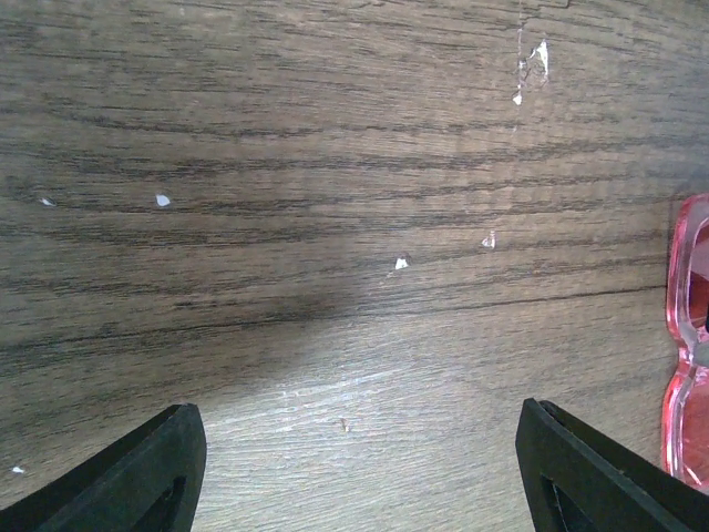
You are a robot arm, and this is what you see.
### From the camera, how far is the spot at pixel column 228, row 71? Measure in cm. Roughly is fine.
The spot at pixel column 228, row 71 sits about 11 cm away.

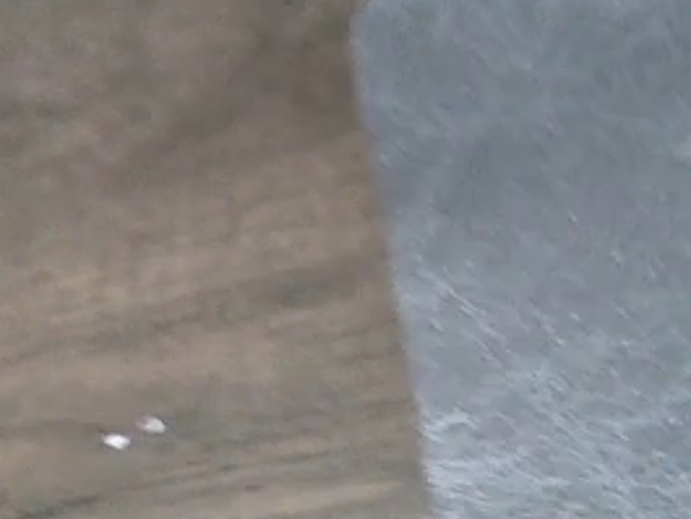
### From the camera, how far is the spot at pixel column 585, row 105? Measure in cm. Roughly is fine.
The spot at pixel column 585, row 105 sits about 13 cm away.

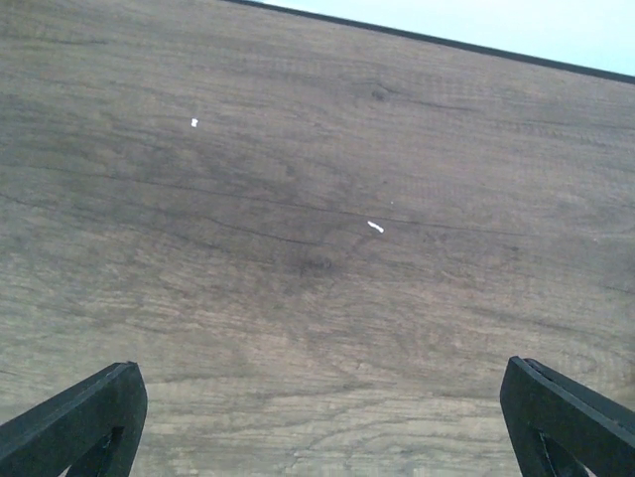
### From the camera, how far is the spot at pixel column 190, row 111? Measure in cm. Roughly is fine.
The spot at pixel column 190, row 111 sits about 35 cm away.

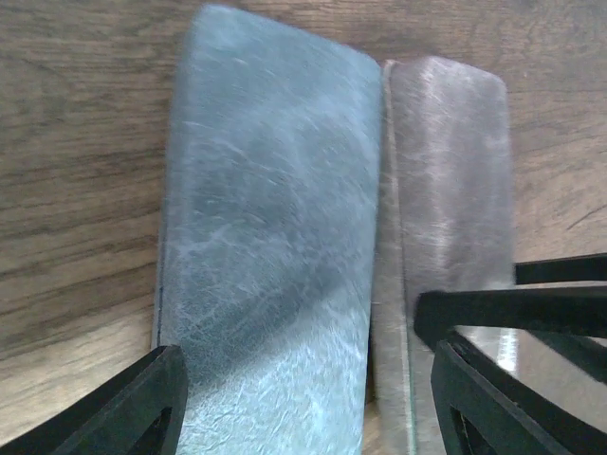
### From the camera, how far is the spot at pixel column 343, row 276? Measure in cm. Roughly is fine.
The spot at pixel column 343, row 276 sits about 13 cm away.

